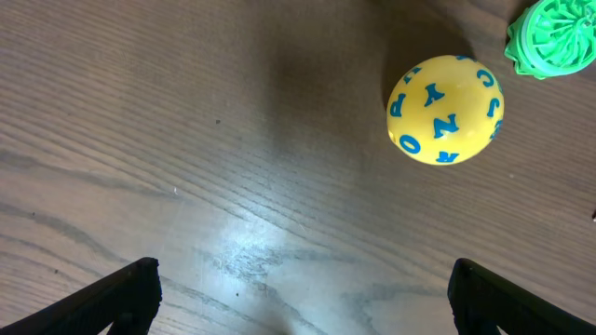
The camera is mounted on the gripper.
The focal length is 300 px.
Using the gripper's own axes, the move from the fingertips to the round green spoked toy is 16.2 cm right, 5.8 cm up and 13.7 cm forward.
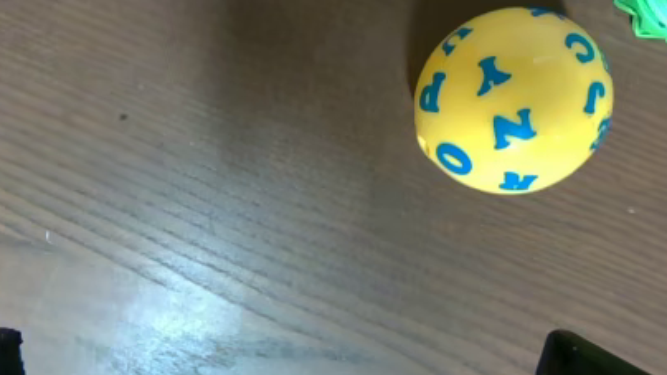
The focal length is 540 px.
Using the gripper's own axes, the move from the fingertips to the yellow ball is 7.5 cm right, 2.2 cm up and 9.1 cm forward.
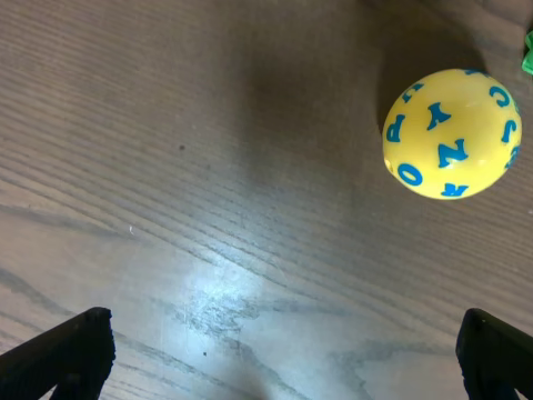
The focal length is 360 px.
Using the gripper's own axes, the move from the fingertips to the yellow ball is 7.8 cm right, 2.8 cm up and 8.7 cm forward.
